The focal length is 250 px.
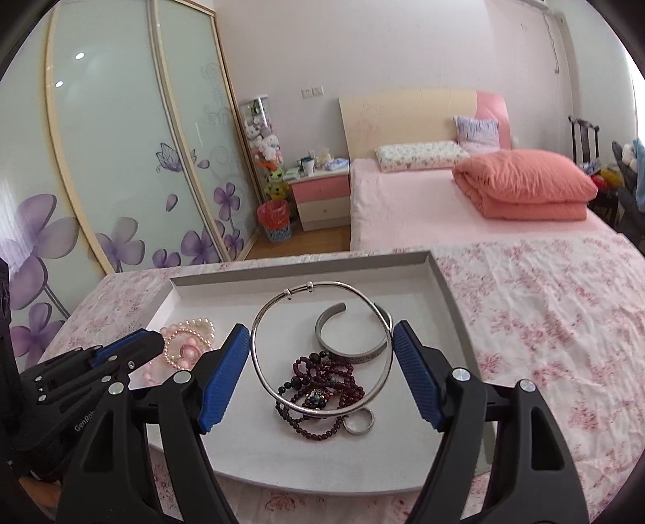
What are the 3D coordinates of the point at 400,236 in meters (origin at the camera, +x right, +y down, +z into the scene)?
(0.295, -0.095, 0.908)

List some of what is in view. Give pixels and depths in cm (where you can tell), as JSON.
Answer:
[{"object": "grey tray", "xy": [452, 306], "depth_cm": 17.9}, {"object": "silver cuff", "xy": [351, 358], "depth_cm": 18.3}, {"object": "thin silver bangle", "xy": [258, 335]}, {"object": "silver ring", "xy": [359, 423]}]

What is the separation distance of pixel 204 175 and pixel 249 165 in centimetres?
69.1

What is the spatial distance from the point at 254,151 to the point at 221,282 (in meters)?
1.86

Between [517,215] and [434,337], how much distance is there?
99.1 centimetres

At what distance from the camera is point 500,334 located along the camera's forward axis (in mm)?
170

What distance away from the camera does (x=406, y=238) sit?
2.930ft

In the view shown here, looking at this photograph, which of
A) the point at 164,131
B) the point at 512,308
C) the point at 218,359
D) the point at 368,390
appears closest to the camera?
the point at 218,359

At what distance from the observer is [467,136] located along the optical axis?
5.010ft

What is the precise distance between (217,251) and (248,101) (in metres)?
1.24

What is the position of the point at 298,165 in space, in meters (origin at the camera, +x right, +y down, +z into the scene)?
(-0.202, -0.835, 2.033)

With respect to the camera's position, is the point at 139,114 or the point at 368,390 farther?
the point at 139,114

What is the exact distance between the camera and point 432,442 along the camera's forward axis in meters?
0.12

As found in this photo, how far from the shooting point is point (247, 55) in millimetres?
1517

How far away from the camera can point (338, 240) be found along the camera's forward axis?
5.953 feet

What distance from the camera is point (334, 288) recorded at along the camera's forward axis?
0.861 ft

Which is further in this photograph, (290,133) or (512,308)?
(290,133)

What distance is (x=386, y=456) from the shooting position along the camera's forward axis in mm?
118
